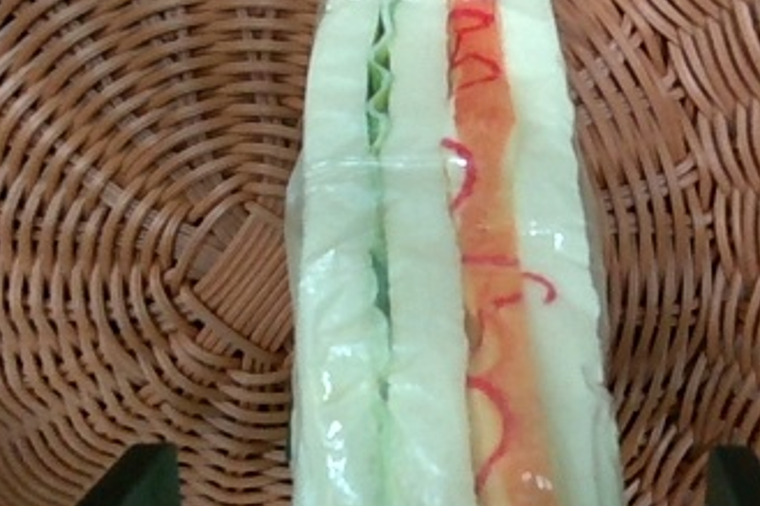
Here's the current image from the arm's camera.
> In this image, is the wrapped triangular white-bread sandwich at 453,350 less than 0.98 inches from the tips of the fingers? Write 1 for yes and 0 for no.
0
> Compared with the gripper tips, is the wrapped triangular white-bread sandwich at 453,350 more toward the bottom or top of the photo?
top
